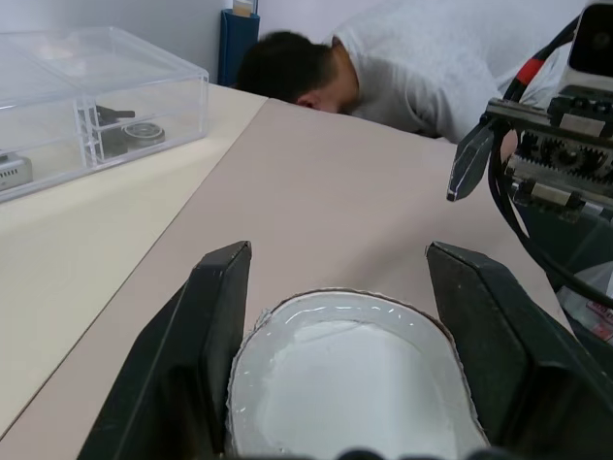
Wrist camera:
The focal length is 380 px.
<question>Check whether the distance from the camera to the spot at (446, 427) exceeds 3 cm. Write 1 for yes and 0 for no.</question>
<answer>1</answer>
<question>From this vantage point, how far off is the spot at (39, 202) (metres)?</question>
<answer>The depth is 0.36 m.</answer>
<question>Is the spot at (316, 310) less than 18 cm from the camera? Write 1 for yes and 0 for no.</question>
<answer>1</answer>
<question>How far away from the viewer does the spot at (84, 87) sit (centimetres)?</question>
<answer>Roughly 37 cm from the viewpoint.</answer>
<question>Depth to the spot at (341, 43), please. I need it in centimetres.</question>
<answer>83 cm from the camera.</answer>
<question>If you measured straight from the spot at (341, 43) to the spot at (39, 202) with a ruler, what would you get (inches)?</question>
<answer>The distance is about 27 in.</answer>
